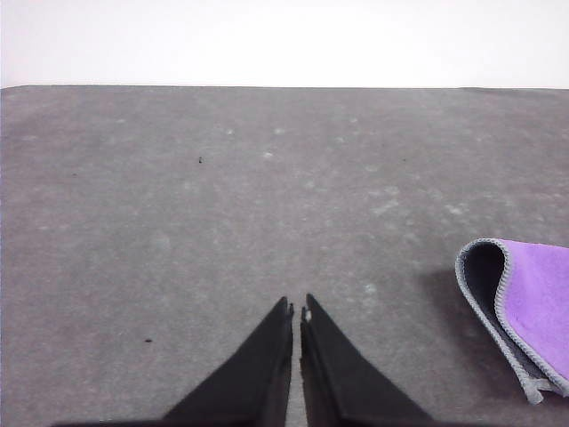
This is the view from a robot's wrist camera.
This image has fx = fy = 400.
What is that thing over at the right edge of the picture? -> a purple cloth
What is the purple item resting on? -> a dark grey surface
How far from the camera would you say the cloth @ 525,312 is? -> approx. 0.260m
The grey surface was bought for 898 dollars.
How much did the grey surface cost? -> The grey surface cost 898 dollars.
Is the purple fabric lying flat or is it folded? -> It is folded over, with a rounded loop at the fold.
